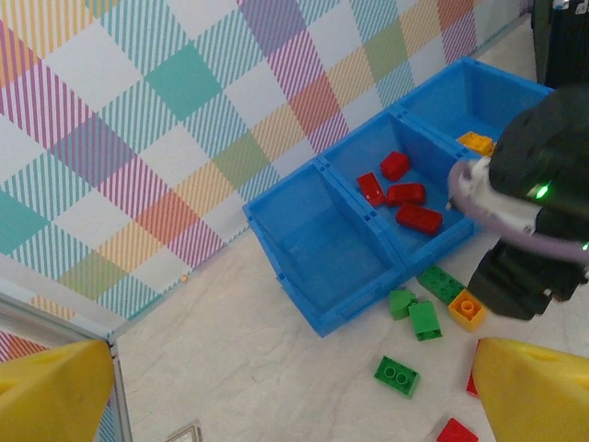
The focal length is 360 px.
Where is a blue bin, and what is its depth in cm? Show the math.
Pixel: (336, 264)
Endpoints: (280, 182), (365, 308)
Size in the image = sqrt((365 - 280)^2 + (308 - 182)^2) = 152 px
Actual size ≈ 24.8 cm
Distance = focal length * actual size / size in the image = 360 * 24.8 / 152 = 58.7 cm
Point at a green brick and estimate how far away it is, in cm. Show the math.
Pixel: (444, 287)
Endpoints: (425, 271), (455, 295)
Size in the image = sqrt((455 - 425)^2 + (295 - 271)^2) = 38 px
Actual size ≈ 5.1 cm
Distance = focal length * actual size / size in the image = 360 * 5.1 / 38 = 48.3 cm
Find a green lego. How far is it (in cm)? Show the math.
Pixel: (391, 373)
Endpoints: (379, 367), (416, 387)
Size in the image = sqrt((416 - 379)^2 + (387 - 367)^2) = 42 px
Actual size ≈ 4.9 cm
Distance = focal length * actual size / size in the image = 360 * 4.9 / 42 = 42.0 cm
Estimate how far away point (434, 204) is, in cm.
59.1
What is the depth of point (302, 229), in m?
0.680
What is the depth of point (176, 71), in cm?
54.2
